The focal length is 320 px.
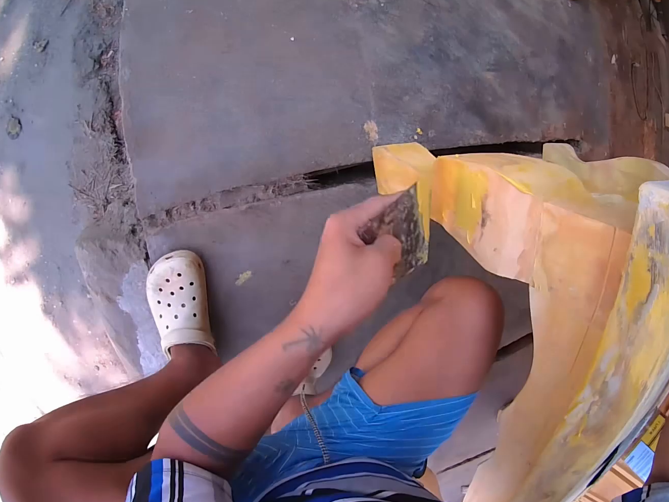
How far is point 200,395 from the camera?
22.7cm

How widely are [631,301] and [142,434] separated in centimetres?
46.7

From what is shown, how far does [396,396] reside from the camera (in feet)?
1.162

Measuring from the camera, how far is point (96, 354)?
61.1 centimetres

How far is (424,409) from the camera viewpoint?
0.349m

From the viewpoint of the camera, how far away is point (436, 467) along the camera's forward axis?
1.013 metres

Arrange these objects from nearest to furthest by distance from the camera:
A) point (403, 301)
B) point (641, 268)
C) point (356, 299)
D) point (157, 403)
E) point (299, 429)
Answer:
1. point (641, 268)
2. point (356, 299)
3. point (157, 403)
4. point (299, 429)
5. point (403, 301)

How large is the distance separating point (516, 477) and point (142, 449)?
438mm

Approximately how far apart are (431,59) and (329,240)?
17.23 inches

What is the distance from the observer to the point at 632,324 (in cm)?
11.7

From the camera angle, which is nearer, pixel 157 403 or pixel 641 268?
pixel 641 268

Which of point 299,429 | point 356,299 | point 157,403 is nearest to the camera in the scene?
point 356,299

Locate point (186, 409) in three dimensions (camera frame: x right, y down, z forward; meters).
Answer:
(-0.131, 0.132, 0.223)

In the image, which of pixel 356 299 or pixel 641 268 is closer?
pixel 641 268

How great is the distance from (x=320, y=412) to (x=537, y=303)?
316 millimetres

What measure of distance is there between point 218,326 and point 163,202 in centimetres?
24.1

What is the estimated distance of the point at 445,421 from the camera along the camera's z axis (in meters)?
0.362

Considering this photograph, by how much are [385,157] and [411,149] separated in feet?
0.138

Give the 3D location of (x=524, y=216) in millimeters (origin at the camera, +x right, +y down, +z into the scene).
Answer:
(149, -29, 216)

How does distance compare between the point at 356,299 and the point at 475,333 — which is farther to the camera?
the point at 475,333

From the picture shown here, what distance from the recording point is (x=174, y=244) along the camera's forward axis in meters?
0.468

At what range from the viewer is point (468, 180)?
258 mm

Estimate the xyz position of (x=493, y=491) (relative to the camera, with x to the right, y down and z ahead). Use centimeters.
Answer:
(22.0, 34.5, 30.8)
